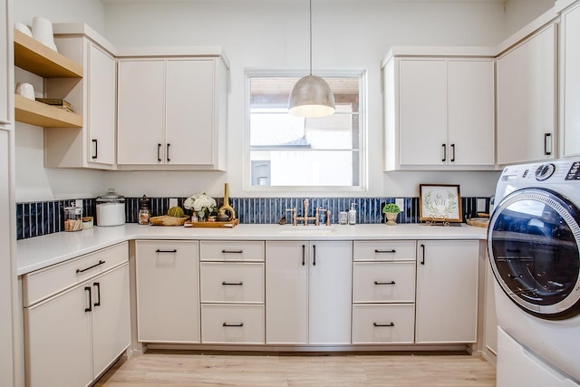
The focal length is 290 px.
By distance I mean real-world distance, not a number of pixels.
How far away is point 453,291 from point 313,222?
3.86 ft

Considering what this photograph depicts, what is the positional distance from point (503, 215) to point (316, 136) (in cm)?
168

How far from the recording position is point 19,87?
167 cm

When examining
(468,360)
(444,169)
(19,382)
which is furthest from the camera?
(444,169)

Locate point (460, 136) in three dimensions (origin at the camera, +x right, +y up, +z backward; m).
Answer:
(1.38, 0.46, -2.34)

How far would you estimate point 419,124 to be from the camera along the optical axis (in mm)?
2346

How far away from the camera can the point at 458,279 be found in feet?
6.70

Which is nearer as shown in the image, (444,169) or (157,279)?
(157,279)

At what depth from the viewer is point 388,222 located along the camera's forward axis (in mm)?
2561

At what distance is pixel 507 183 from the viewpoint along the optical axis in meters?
1.49

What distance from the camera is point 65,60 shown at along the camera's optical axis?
74.5 inches

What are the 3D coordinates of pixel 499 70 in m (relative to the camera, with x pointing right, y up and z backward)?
(1.66, 0.97, -2.30)

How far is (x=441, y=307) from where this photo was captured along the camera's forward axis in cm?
205

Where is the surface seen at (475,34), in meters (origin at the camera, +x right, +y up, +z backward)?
(1.69, 1.44, -2.65)

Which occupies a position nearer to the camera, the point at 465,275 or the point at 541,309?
the point at 541,309

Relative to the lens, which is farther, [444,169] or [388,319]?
[444,169]

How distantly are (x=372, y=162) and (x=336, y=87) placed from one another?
80 centimetres

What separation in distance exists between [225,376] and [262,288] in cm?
59

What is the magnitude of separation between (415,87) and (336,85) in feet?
2.41

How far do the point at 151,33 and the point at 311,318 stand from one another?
2802 mm

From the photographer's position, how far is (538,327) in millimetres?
1300

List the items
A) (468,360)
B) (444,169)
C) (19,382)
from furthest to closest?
1. (444,169)
2. (468,360)
3. (19,382)

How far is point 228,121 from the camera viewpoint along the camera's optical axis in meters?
2.66
